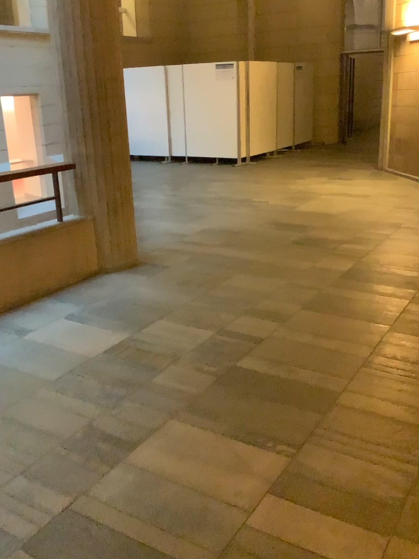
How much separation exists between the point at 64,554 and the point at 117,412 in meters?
0.85

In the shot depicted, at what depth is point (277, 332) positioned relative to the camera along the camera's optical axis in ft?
11.6

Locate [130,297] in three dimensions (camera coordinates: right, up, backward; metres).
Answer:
(-0.58, -0.13, -4.18)

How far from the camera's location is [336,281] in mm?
4332

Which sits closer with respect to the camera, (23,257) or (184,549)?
(184,549)

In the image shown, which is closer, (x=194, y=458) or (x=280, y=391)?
(x=194, y=458)

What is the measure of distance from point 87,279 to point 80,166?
91 cm

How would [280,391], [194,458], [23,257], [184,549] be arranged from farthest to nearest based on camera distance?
[23,257], [280,391], [194,458], [184,549]

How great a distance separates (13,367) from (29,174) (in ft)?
5.21

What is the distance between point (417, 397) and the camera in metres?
2.75

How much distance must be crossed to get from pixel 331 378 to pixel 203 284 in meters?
1.65

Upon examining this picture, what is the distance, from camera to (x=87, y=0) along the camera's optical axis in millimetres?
4121

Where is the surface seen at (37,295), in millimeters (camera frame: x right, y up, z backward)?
(-1276, -116, -4231)

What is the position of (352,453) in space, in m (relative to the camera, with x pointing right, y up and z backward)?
(0.58, -0.70, -2.36)

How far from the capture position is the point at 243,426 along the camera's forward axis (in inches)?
101

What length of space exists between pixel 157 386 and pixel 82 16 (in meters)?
2.86

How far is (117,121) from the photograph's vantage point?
4569mm

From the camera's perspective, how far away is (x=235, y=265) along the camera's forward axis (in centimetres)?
476

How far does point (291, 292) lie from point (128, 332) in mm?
1258

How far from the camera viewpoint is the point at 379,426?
2.53m

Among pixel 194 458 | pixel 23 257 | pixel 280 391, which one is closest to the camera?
pixel 194 458

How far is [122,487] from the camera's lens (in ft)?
7.25
